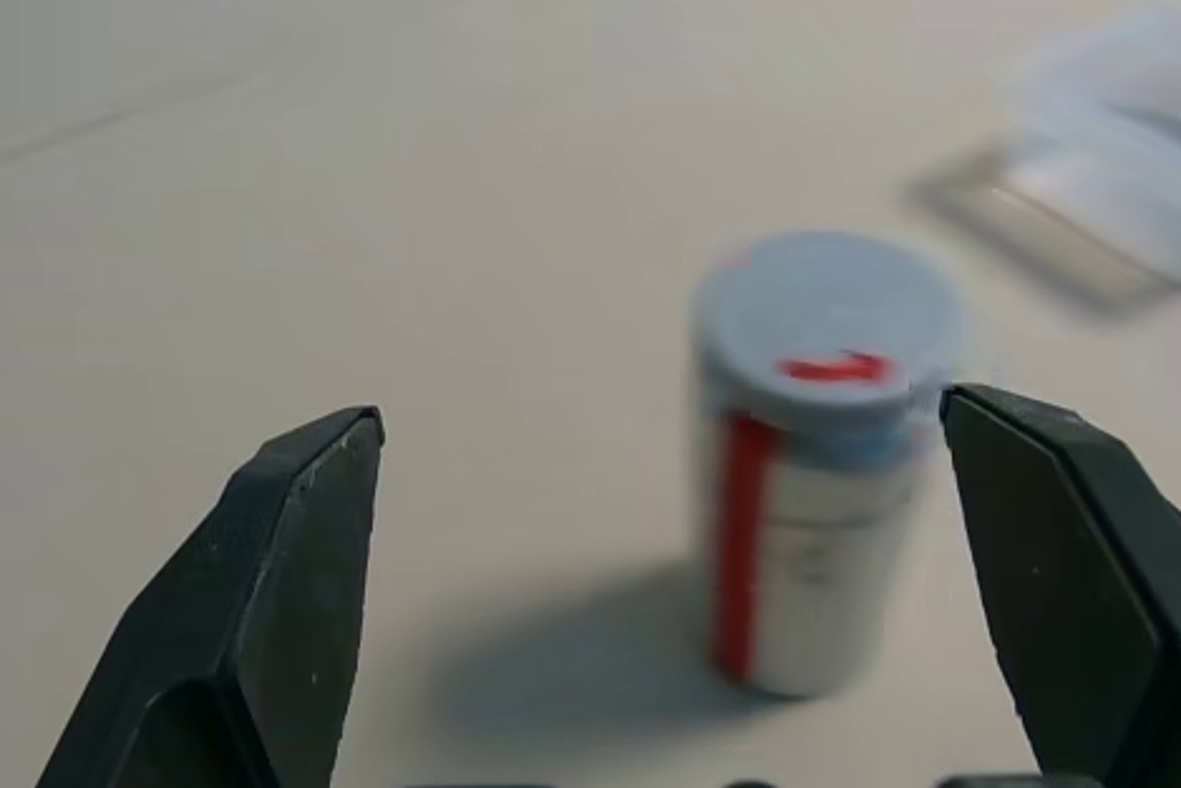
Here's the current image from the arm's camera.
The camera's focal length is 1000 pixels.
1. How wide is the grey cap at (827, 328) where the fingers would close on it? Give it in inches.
approx. 1.9 in
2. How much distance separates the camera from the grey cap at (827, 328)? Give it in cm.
approx. 17.9 cm
